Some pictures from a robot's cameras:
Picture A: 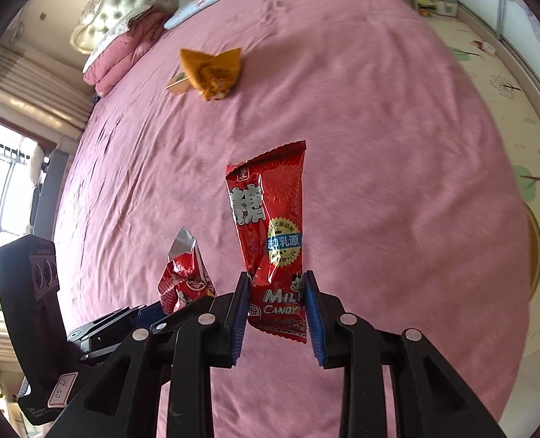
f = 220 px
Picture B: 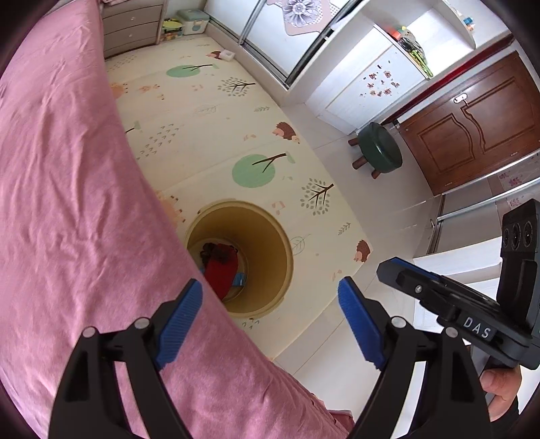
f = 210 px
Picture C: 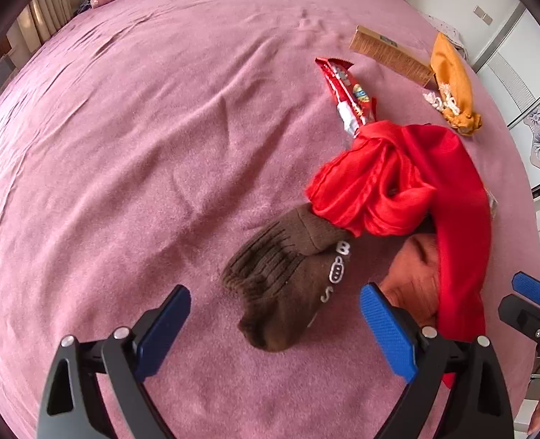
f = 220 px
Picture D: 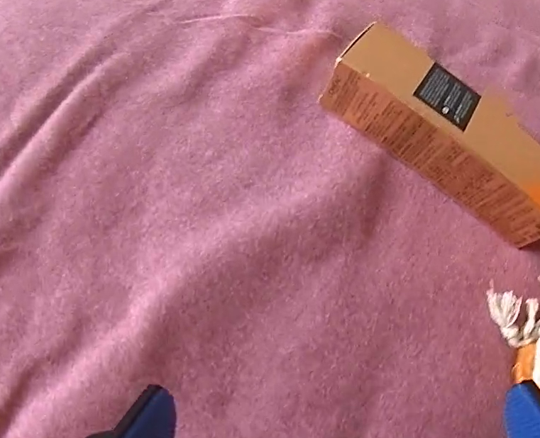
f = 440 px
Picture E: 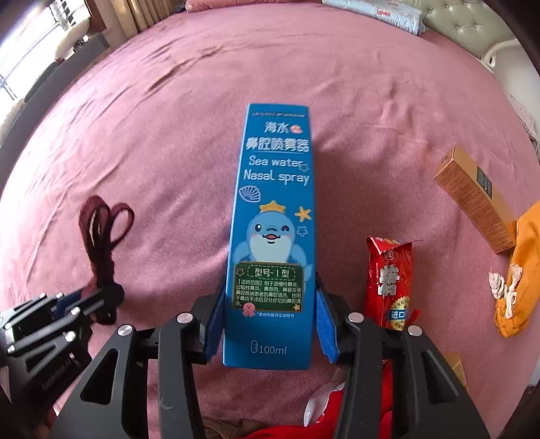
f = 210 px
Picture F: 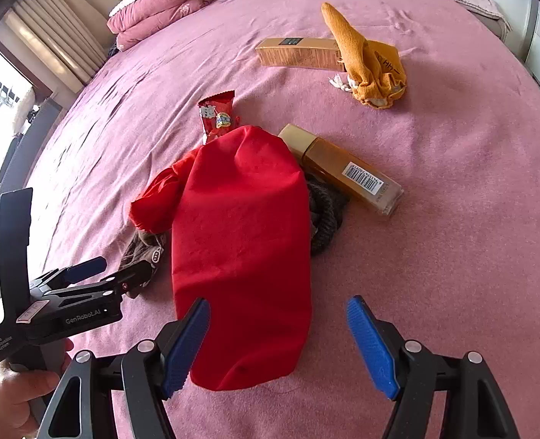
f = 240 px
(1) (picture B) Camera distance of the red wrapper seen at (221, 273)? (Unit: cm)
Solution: 65.8 cm.
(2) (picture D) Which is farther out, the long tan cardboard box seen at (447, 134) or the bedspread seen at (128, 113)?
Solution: The bedspread.
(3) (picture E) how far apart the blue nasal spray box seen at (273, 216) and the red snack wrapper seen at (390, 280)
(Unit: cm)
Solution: 8.6 cm.
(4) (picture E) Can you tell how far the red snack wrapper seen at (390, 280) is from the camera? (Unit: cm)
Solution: 11.4 cm.
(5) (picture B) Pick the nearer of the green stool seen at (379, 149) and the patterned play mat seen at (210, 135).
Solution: The patterned play mat.
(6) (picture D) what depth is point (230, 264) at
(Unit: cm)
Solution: 17.7 cm.
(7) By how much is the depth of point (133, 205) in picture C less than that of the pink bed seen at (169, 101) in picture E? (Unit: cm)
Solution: 8.8 cm.
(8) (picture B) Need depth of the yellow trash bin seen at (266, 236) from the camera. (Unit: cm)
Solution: 60.3 cm.
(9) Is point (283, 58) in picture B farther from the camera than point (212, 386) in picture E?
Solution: Yep.
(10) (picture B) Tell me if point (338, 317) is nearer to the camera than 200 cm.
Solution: Yep.
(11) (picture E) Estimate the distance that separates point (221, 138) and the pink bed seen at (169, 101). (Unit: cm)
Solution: 13.5 cm.
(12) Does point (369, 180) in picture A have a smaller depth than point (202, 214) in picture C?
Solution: Nope.
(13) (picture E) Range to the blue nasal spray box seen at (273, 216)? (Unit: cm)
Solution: 11.2 cm.
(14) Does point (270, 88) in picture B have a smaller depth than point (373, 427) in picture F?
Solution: Nope.
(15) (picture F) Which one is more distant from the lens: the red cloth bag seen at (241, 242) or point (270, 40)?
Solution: Point (270, 40).
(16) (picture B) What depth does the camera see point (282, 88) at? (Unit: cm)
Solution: 98.2 cm.
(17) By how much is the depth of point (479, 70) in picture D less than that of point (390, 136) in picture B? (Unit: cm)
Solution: 89.0 cm.
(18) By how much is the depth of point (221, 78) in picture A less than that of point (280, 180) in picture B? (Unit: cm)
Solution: 62.3 cm.
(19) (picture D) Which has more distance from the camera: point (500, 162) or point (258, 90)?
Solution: Point (258, 90).
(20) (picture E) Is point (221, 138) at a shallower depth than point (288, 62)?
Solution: Yep.
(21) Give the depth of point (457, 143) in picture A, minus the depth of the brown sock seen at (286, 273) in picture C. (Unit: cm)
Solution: 3.9 cm.
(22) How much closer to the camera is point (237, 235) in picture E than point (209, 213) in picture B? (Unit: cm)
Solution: 36.7 cm.
